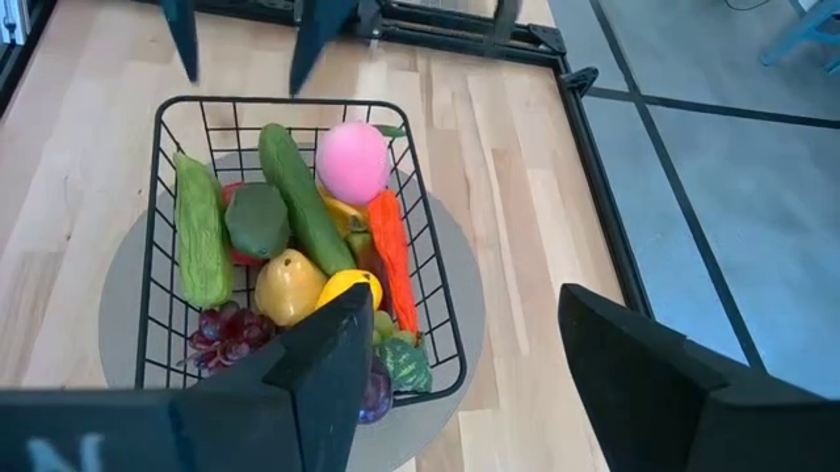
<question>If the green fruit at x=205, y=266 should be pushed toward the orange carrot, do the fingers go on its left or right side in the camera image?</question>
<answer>left</answer>
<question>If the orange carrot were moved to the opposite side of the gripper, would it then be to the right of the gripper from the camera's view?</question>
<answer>yes</answer>
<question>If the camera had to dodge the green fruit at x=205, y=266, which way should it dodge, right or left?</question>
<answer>right</answer>
